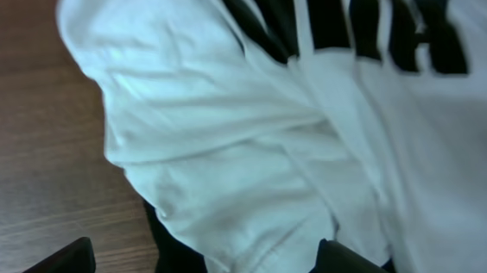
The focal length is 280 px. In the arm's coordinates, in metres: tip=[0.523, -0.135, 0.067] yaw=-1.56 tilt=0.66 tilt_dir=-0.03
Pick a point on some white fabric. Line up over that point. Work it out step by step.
White fabric: pixel (224, 145)
Where the gripper would land: (208, 238)
Gap right in the picture ~ 0.009 m
Gap up in the picture ~ 0.050 m
Picture right, in the arm's axes = (cos(yaw), sin(yaw)) = (cos(-1.56), sin(-1.56)) = (0.011, -1.000)
Picture up, in the arm's axes = (-sin(yaw), cos(yaw)) = (1.000, 0.011)
Move = gap right * picture right + gap up * picture up = 0.009 * (0.011, -1.000) + 0.050 * (1.000, 0.011) = (0.050, -0.008) m
New position = tip + move = (0.523, -0.135) + (0.050, -0.008) = (0.573, -0.143) m
Length of the move = sqrt(0.050**2 + (-0.008)**2) = 0.051 m
Lined up to begin with (within 0.02 m)? 0.051 >= 0.02, so no
